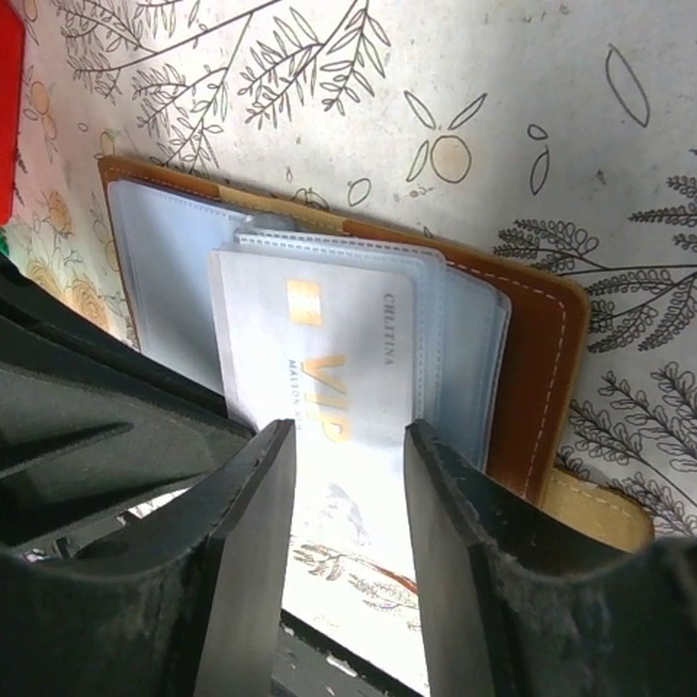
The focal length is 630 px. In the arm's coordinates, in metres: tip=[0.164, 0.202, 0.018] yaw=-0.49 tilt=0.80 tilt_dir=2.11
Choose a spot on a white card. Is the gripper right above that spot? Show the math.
White card: at (341, 363)
Spot straight below the gripper: (372, 417)
Error right in the picture ≈ -0.008 m
Error up in the picture ≈ 0.013 m
Picture right, in the arm's axes = (cos(yaw), sin(yaw)) = (cos(-0.49), sin(-0.49)) = (0.882, -0.471)
Picture up, in the arm's axes = (-sin(yaw), cos(yaw)) = (0.471, 0.882)
Move = error right × picture right + error up × picture up = -0.008 × (0.882, -0.471) + 0.013 × (0.471, 0.882) = (-0.001, 0.015) m
Goal = tip + move = (0.164, 0.202) + (-0.001, 0.015) = (0.163, 0.217) m
Distance to move = √((-0.001)² + 0.015²) = 0.015 m
Lined up (within 0.02 m)? 0.015 < 0.02, so yes
